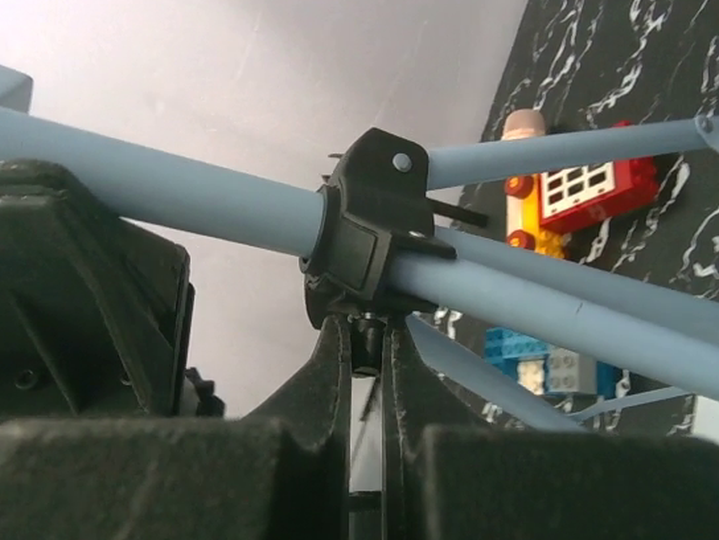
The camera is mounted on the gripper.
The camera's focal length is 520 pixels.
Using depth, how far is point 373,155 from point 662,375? Approximately 10.2 cm
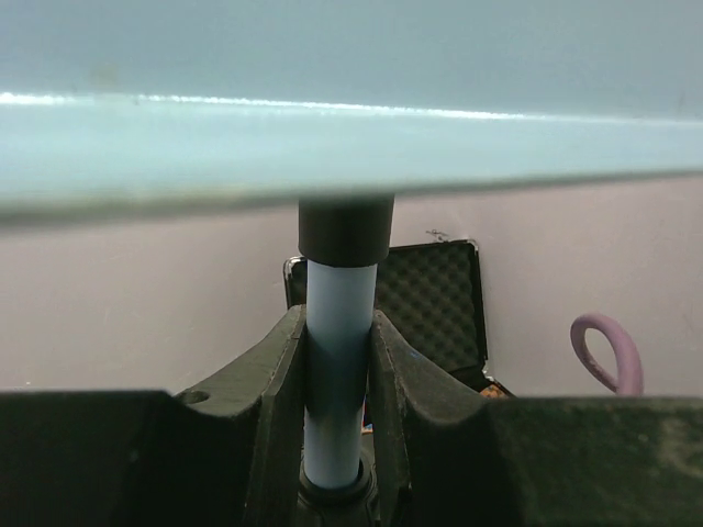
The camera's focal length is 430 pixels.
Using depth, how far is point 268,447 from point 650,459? Approximately 5.2 cm
